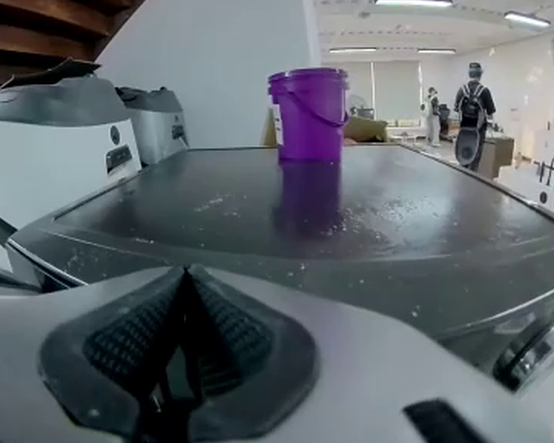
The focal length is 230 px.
Estimate the distance between the camera and the purple cup near [309, 115]. Reply in plain English.
The z-distance from the camera to the purple cup near [309, 115] is 414mm.
Estimate how far from the lens the spot at pixel [250, 109] is. Reply in plain English.
The spot at pixel [250, 109] sits 1354mm from the camera.
How far off is the spot at pixel [367, 264] from whoever took this picture? Reply in plain English.
The z-distance from the camera to the spot at pixel [367, 264] is 177mm.
camera to the spot at pixel [63, 66] distance pls
Reply in plain English.
In camera coordinates, the spot at pixel [63, 66] has a depth of 308mm.
distance camera the spot at pixel [102, 20]
Reply in plain English.
The spot at pixel [102, 20] appears at a camera distance of 820mm.
